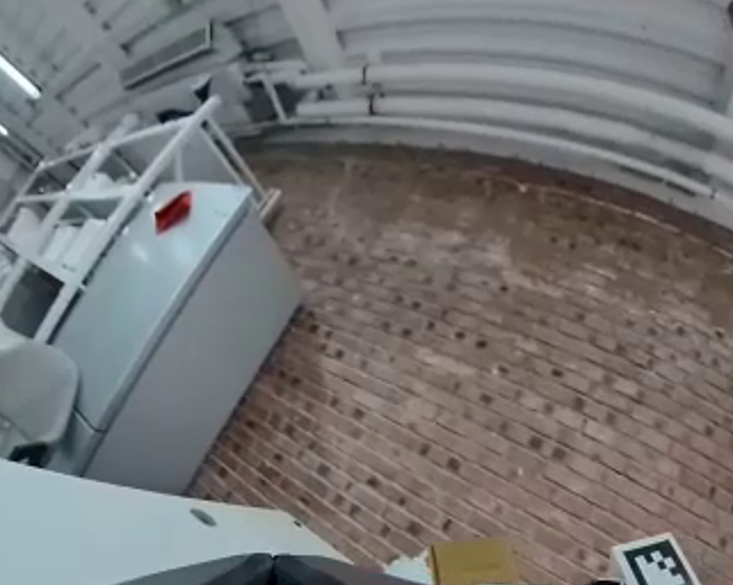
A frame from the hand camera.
Query: How far away from the viewer does point (69, 364) sit?
Result: 30.4 inches
Query: Estimate how far point (494, 577) lies from point (469, 494) in the physical scene.
Result: 32.9 inches
Query: Taking 30 inches as the threshold, is point (469, 494) beyond it from the camera? Answer yes or no.
Result: yes
Query: Distance of point (494, 577) from the lens?
Result: 10.0 inches
Query: Is point (368, 76) nearer to the camera than point (213, 241), or the other way round?
Result: point (213, 241)
